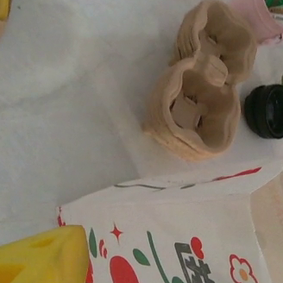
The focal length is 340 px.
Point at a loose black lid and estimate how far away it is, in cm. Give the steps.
Pixel: (268, 110)
Endpoints: (268, 85), (268, 138)
Size in pixels = 138 - 85 = 53 px
Physical size ≈ 8.3 cm
Distance from the camera = focal length × physical size / size in pixels = 340 × 8.3 / 53 = 53.2 cm
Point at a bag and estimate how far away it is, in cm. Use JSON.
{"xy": [198, 252], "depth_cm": 17.3}
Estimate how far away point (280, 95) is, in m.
0.568
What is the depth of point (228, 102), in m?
0.430
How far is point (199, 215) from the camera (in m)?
0.169
